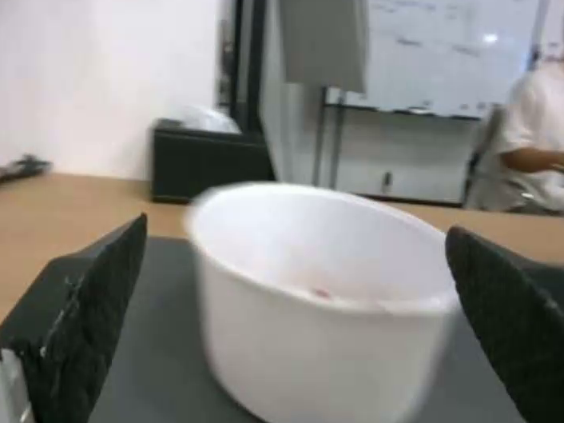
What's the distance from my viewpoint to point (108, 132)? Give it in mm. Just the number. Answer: 771
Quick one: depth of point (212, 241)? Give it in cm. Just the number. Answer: 36.5
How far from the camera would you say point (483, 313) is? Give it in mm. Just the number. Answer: 111
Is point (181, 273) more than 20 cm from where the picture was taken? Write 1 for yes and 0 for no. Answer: 1
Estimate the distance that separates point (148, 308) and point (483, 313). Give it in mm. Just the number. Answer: 359
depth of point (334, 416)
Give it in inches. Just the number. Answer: 11.2
